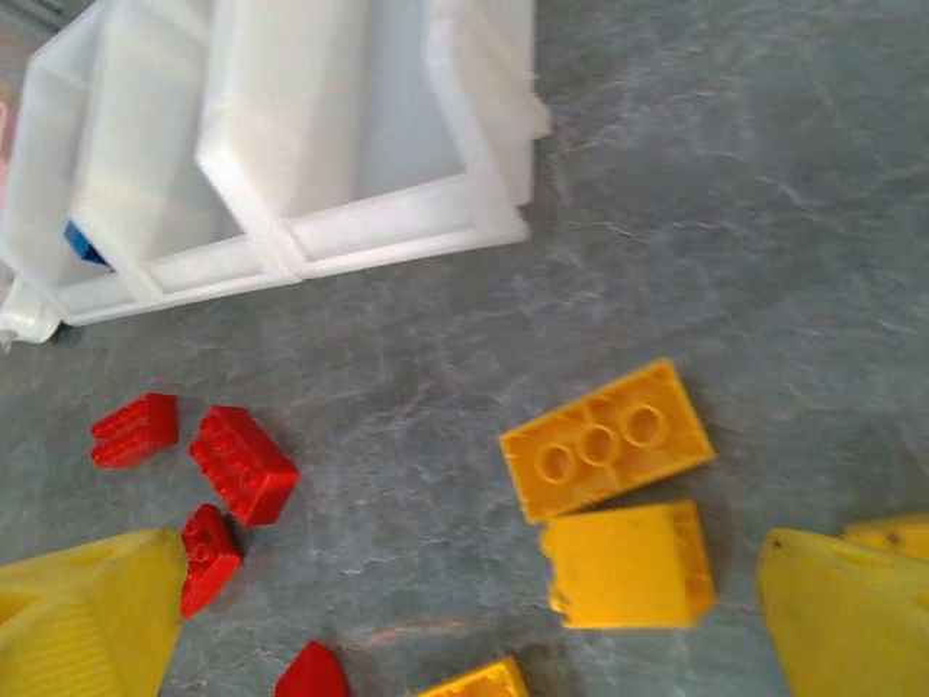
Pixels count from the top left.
Would the studded yellow brick at column 608, row 440 make it through a 80 mm-wide passage?
=> yes
Along its longest axis, how long is the studded yellow brick at column 608, row 440 (mm)? A rough figure will do. Number only.
=> 64
what is distance of the studded yellow brick at column 608, row 440 to the camera
Measure in mm. A rough figure will do. Number only.
=> 185
